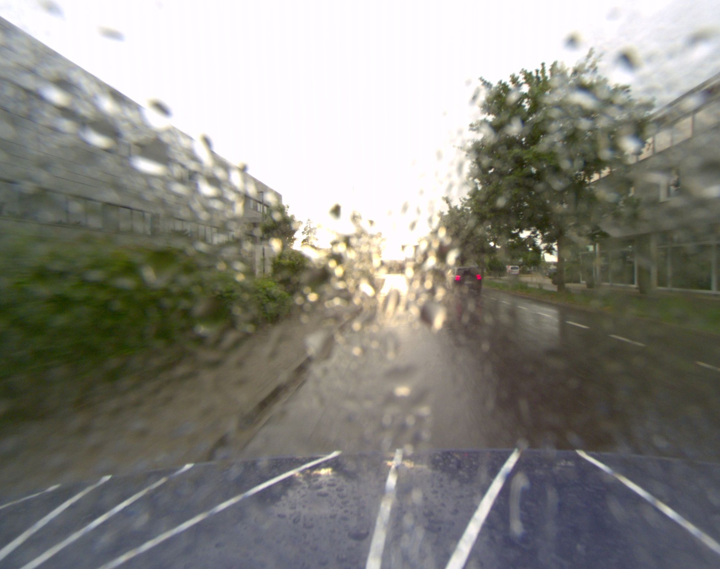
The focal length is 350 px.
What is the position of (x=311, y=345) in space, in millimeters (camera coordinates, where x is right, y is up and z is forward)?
(-964, -1287, 7701)

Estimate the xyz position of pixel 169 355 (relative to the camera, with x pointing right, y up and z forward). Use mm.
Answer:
(-2907, -1085, 5917)

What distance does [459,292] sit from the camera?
61.9 feet

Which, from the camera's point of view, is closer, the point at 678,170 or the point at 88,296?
the point at 88,296

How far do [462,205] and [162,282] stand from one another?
26397 mm

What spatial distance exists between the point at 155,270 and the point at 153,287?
583 mm

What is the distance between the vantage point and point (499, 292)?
20365 mm

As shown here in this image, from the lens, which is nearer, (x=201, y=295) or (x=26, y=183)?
(x=201, y=295)

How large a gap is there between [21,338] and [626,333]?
10739 mm

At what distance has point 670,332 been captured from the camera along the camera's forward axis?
23.6 ft

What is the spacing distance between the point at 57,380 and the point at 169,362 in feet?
5.81

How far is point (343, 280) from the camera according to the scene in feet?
71.2

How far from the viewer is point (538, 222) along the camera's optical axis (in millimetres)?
16191

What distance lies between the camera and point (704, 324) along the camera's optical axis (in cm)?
708

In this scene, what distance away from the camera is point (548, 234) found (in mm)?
17782

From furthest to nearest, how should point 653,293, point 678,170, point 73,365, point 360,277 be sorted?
1. point 360,277
2. point 653,293
3. point 678,170
4. point 73,365

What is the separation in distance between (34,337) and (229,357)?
329 centimetres

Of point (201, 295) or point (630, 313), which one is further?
point (630, 313)

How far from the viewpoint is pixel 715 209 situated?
40.6 ft

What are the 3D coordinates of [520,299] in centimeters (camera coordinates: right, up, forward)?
(816, -76, 1684)

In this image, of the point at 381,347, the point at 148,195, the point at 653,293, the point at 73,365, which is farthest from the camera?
the point at 148,195

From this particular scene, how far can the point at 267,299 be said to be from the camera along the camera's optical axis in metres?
9.61

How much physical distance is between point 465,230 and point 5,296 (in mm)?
30916
